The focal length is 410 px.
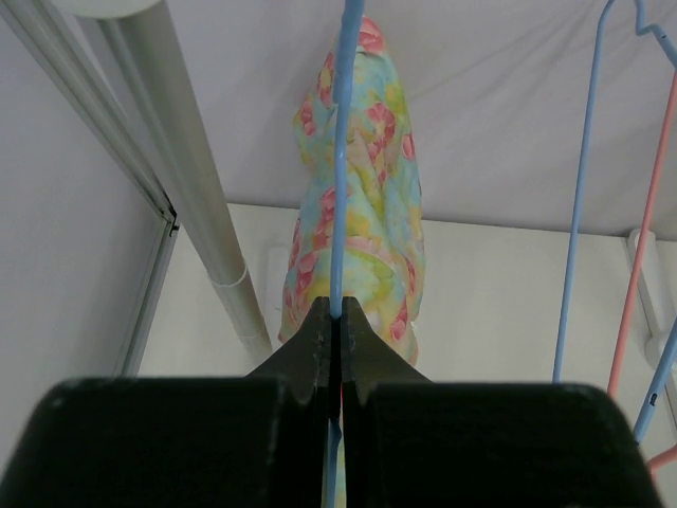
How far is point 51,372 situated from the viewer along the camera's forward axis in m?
0.454

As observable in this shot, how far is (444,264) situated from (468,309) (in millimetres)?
75

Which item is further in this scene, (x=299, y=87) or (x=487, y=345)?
(x=487, y=345)

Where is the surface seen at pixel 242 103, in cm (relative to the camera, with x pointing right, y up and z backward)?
(-11.1, 17.2, -46.8)

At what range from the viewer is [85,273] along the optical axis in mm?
499

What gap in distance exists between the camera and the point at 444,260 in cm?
61.6

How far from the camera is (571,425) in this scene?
0.032 metres

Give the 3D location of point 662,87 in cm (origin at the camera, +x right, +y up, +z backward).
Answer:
(31.4, 16.3, -39.8)

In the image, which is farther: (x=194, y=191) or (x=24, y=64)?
(x=24, y=64)

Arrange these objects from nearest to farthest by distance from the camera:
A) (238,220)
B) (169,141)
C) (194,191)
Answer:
(169,141), (194,191), (238,220)

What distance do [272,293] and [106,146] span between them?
0.282m

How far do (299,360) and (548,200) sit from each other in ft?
1.922

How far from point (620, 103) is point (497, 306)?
11.45 inches

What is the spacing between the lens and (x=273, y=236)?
2.071 feet

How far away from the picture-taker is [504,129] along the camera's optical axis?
0.466 m

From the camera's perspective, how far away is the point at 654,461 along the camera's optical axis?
48.9 centimetres

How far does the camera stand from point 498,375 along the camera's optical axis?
54.5 cm

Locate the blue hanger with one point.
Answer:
[344, 159]
